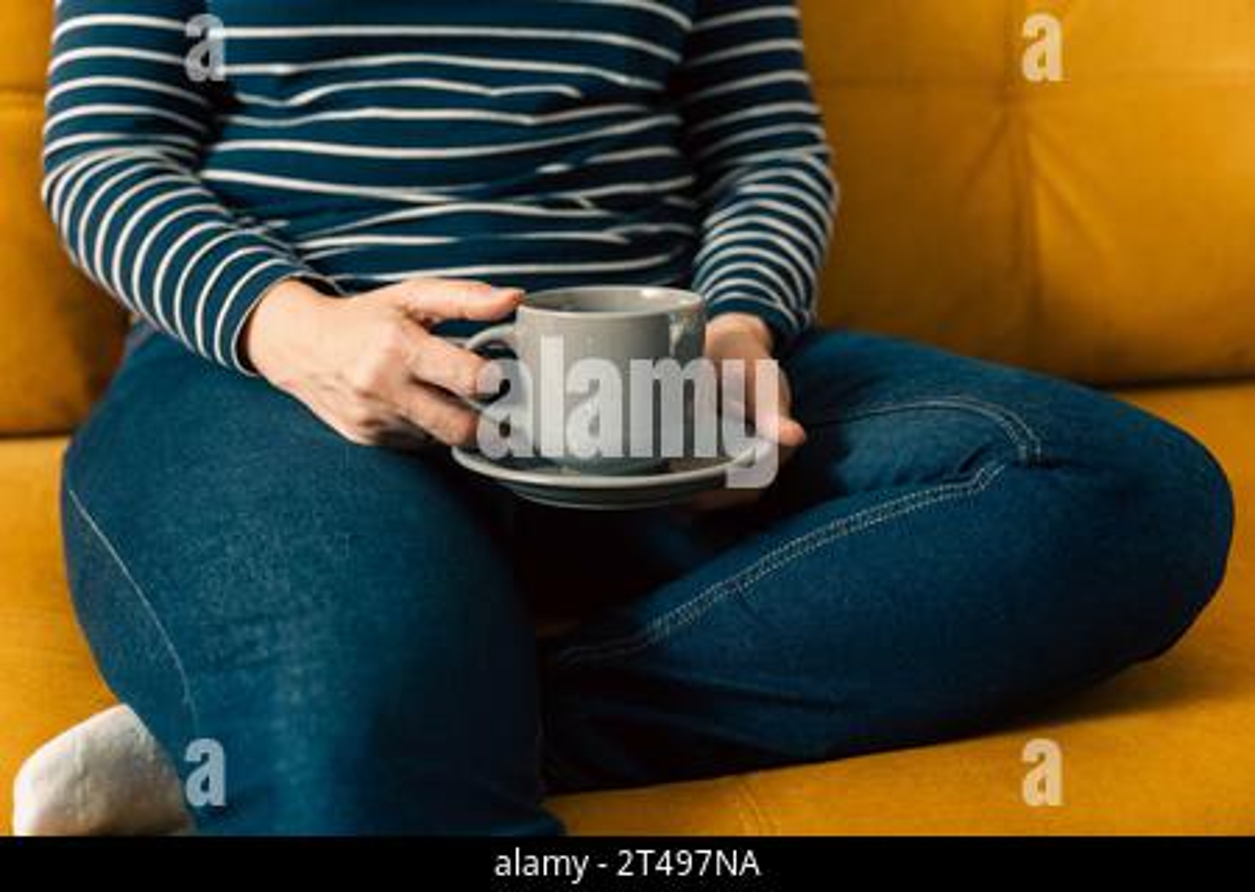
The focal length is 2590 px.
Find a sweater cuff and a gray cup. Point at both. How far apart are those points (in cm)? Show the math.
Sweater cuff: pixel (249, 302), depth ~ 136.7 cm
Gray cup: pixel (587, 369), depth ~ 128.5 cm
Offset across the image ~ 18.3 cm
Depth offset = 136.7 - 128.5 = 8.2 cm
Total distance = sqrt(offset across the image**2 + depth offset**2) = sqrt(18.3**2 + 8.2**2) = 20.1 cm
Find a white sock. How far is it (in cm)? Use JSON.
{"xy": [101, 784], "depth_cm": 126.9}
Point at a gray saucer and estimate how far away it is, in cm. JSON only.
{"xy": [606, 486], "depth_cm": 128.2}
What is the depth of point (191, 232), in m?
1.408
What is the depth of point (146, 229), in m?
1.420
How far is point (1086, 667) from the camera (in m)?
1.366
